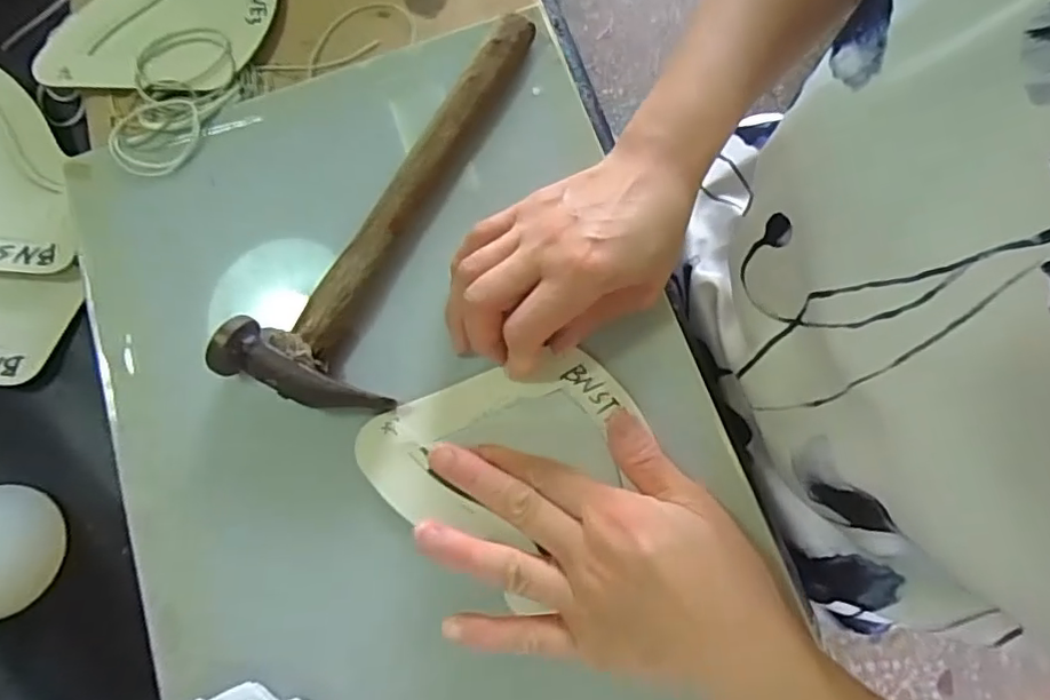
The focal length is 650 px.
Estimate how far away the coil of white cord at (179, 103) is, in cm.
38.9
